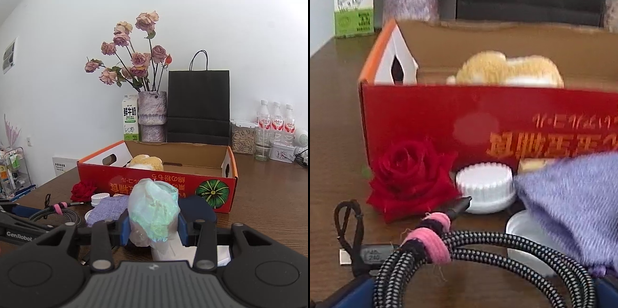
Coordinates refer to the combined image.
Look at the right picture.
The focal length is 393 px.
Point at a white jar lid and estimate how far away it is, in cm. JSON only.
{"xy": [485, 187], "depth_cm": 24.2}
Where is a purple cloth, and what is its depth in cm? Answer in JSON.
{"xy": [584, 205], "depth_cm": 22.8}
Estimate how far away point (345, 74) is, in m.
0.471
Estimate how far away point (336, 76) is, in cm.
46.4
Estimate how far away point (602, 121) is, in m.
0.277
